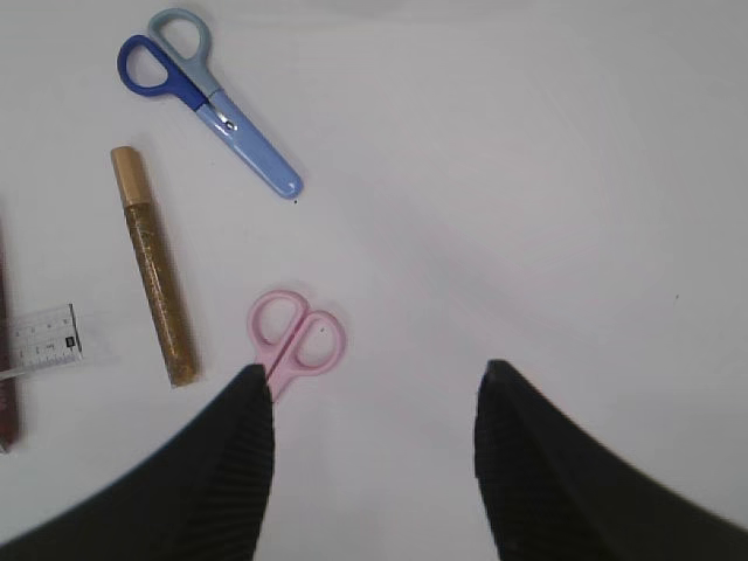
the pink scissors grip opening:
4.4 centimetres.
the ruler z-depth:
29.6 centimetres.
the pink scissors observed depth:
30.3 centimetres.
